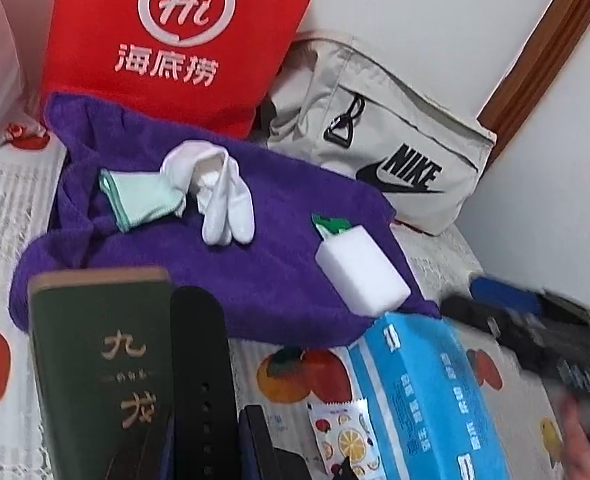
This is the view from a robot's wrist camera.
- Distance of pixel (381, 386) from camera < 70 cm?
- yes
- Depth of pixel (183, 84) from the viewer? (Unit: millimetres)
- 378 mm
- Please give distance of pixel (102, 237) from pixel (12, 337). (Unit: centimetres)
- 10.4 cm
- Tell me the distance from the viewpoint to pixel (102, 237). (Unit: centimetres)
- 28.2 cm
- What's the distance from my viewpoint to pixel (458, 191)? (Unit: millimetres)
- 564 mm
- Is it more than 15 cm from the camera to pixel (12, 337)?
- yes
